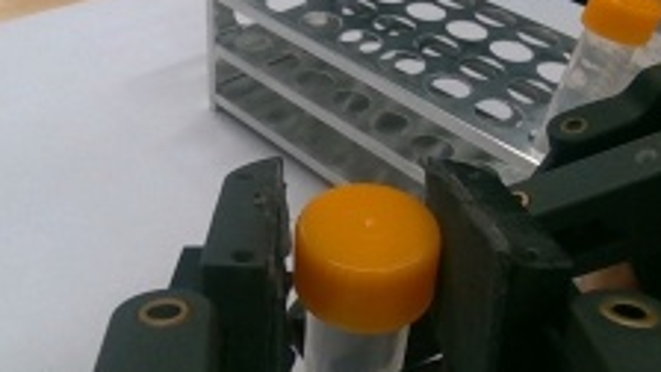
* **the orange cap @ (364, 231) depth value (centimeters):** 9.1
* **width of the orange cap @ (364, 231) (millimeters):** 20
